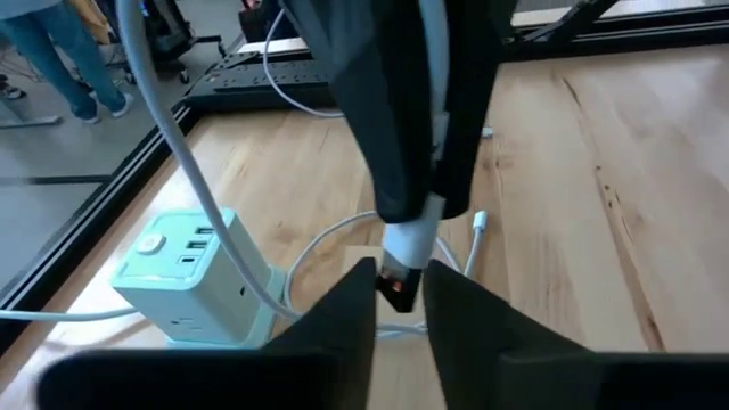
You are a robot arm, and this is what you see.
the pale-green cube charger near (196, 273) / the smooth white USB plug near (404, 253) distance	17.4 centimeters
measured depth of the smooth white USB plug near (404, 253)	8.1 centimeters
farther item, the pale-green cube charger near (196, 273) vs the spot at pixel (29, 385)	the spot at pixel (29, 385)
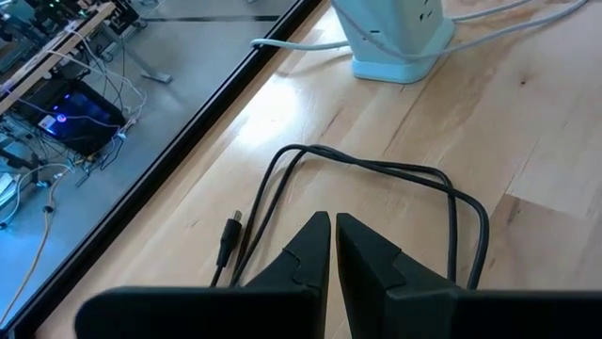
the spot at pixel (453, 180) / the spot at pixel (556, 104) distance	8.5 centimeters
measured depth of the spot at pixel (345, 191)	24.2 centimeters
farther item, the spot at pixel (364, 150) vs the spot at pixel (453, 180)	the spot at pixel (364, 150)
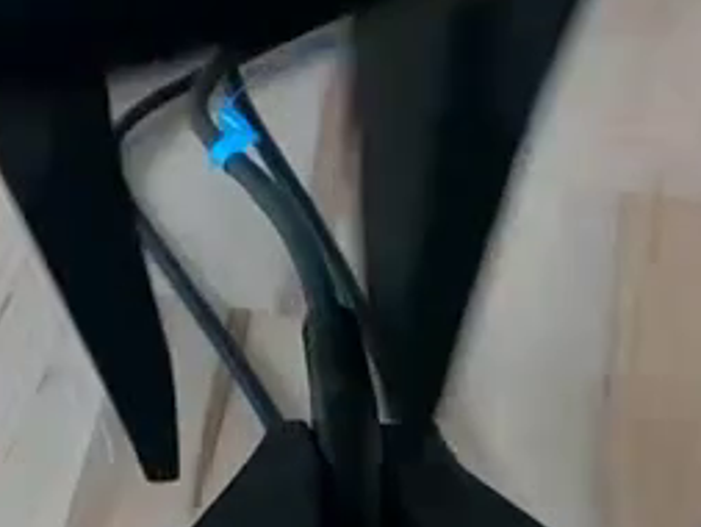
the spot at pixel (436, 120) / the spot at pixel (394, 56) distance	1.4 centimeters
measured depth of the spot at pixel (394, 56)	10.4 centimeters
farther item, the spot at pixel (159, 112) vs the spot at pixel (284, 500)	the spot at pixel (159, 112)
